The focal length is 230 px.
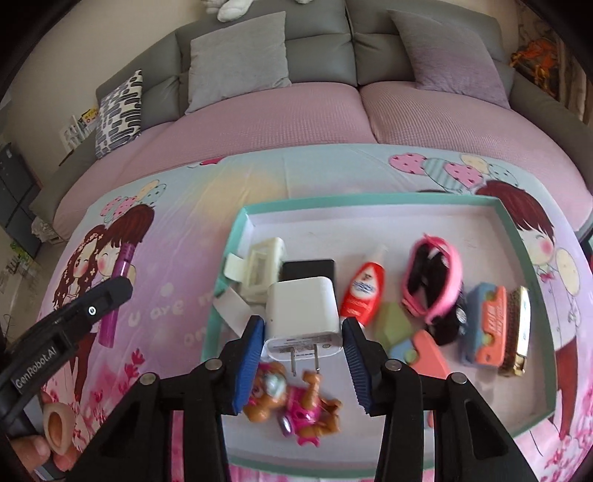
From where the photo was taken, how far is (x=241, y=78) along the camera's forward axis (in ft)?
1.869

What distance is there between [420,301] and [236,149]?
0.412 metres

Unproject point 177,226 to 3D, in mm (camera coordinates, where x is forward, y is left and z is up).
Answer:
(280, 170, 49)

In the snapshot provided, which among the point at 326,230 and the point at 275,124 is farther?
the point at 275,124

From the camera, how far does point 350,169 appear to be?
0.280m

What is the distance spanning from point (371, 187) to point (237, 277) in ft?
0.603

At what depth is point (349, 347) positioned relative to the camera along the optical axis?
0.104m

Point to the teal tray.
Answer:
(516, 239)

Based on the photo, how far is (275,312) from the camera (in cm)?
12.4

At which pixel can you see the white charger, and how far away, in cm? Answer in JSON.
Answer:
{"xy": [302, 308], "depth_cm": 12.4}

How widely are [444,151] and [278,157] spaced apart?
0.271 meters

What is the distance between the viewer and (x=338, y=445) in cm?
12.4

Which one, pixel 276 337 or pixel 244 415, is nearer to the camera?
pixel 276 337

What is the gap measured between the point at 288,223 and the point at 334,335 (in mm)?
154

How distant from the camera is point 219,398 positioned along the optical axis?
0.066 m

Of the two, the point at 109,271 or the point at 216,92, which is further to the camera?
the point at 216,92

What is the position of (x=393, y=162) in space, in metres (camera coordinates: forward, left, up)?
(0.275, -0.128, 0.136)

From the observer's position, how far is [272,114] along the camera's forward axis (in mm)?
457

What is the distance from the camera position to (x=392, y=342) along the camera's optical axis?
0.479 ft
